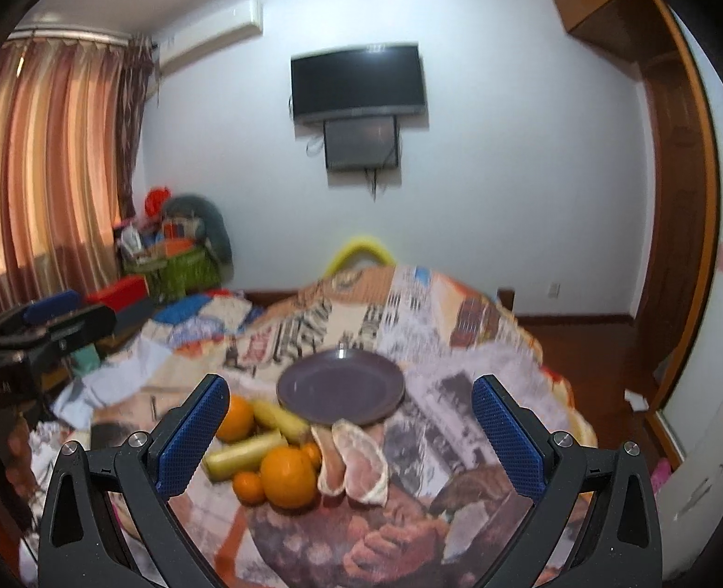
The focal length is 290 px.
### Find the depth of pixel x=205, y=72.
~4.4 feet.

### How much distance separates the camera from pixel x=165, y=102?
~4.7 feet.

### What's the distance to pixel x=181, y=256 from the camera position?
~4.8 feet.

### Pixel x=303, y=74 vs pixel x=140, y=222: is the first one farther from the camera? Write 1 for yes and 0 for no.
0

